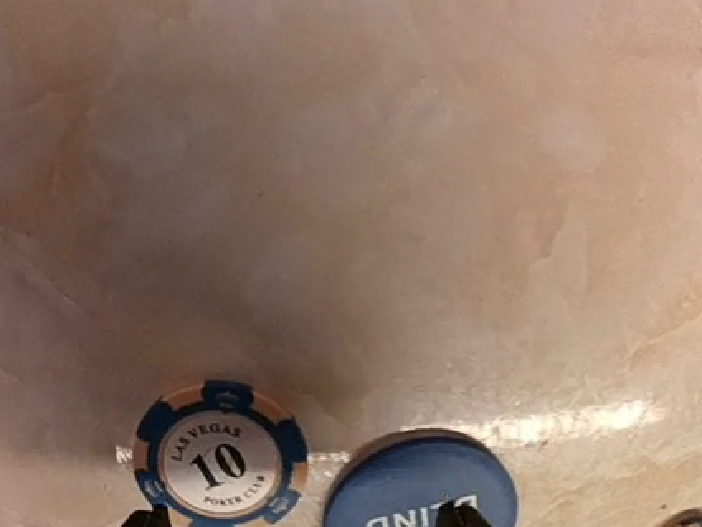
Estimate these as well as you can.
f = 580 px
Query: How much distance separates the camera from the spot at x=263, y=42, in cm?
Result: Approximately 11.1 centimetres.
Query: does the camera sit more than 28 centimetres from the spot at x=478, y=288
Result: Nope.
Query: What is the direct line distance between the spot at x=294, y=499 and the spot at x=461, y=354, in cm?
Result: Approximately 5.1 centimetres.
